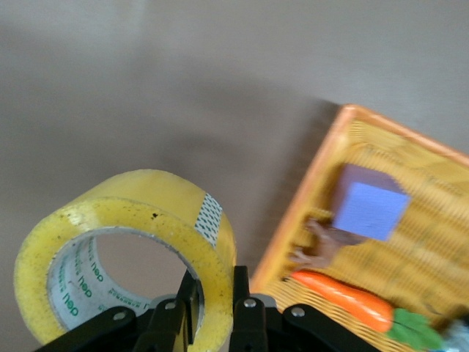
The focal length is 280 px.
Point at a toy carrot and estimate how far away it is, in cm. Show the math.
Position in the image: (345, 297)
Endpoints: (361, 320), (373, 294)
Size in pixels = √((373 - 361)² + (320 - 294)²) = 29 px
Real size ≈ 3.9 cm
Depth = focal length · real size / size in pixels = 280 · 3.9 / 29 = 37.7 cm
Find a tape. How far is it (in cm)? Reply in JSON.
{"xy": [133, 242], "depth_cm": 46.2}
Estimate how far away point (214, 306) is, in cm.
13.9
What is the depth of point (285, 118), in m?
0.37
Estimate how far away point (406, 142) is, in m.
0.29
